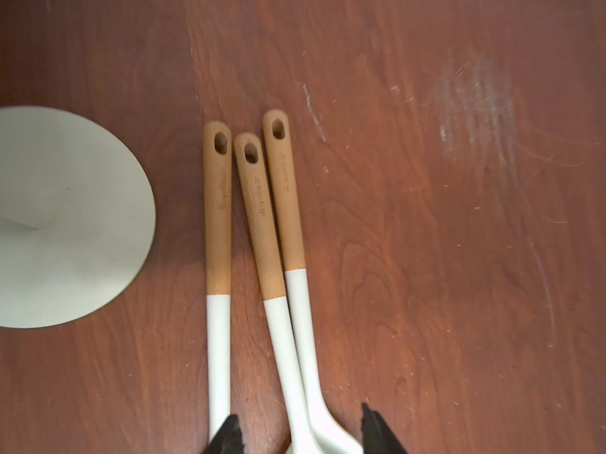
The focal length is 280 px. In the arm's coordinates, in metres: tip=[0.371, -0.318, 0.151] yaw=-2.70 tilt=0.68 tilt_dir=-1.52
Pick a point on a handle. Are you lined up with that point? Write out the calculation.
Handle: at (248, 145)
Where the gripper would land if lowered straight down: (255, 356)
Error right in the picture ≈ -0.011 m
Error up in the picture ≈ 0.156 m
Picture right, in the arm's axes = (cos(yaw), sin(yaw)) = (cos(-2.70), sin(-2.70)) = (-0.904, -0.427)
Picture up, in the arm's axes = (-sin(yaw), cos(yaw)) = (0.427, -0.904)
Move = error right * picture right + error up * picture up = -0.011 * (-0.904, -0.427) + 0.156 * (0.427, -0.904) = (0.077, -0.136) m
New position = tip + move = (0.371, -0.318) + (0.077, -0.136) = (0.448, -0.454) m
Length of the move = sqrt(0.077^2 + (-0.136)^2) = 0.156 m
Lined up (within 0.02 m)? 0.156 >= 0.02, so no
